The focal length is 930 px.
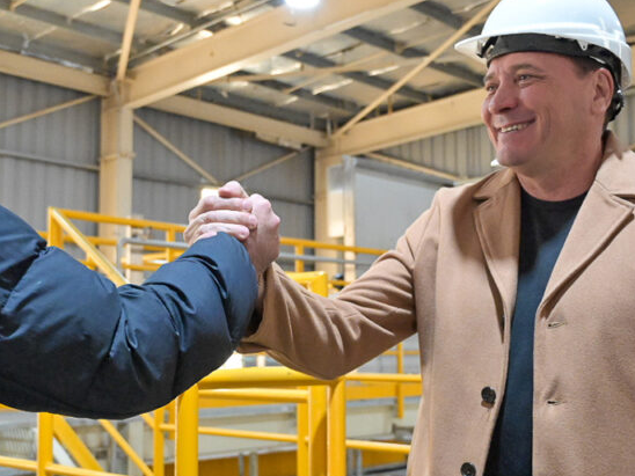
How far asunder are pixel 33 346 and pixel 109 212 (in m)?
13.2

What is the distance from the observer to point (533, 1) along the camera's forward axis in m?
2.11

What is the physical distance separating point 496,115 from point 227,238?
81cm

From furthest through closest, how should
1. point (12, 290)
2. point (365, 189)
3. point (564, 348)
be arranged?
point (365, 189)
point (564, 348)
point (12, 290)

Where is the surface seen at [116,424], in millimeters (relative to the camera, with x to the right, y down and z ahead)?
(-1611, 1496, 7422)

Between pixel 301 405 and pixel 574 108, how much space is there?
3990mm

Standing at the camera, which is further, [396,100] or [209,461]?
[396,100]

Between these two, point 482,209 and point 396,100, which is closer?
point 482,209

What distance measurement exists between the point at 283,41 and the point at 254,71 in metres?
3.56

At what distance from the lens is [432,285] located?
7.12 feet

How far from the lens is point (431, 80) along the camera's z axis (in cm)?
1594

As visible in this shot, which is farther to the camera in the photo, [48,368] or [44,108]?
[44,108]

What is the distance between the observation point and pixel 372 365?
12.7 meters

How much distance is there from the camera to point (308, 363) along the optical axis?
6.69 ft

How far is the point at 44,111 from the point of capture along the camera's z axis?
44.7 ft

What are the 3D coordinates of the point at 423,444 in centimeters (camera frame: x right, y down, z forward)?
(23, 44, 207)

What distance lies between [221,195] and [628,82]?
1.06 metres

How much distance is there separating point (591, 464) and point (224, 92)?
14.6 meters

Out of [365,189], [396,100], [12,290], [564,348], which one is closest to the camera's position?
[12,290]

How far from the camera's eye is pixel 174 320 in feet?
4.42

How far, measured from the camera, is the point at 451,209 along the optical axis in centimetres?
221

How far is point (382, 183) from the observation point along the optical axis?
13.4 meters

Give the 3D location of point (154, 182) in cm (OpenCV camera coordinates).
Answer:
(-273, -93, 1544)
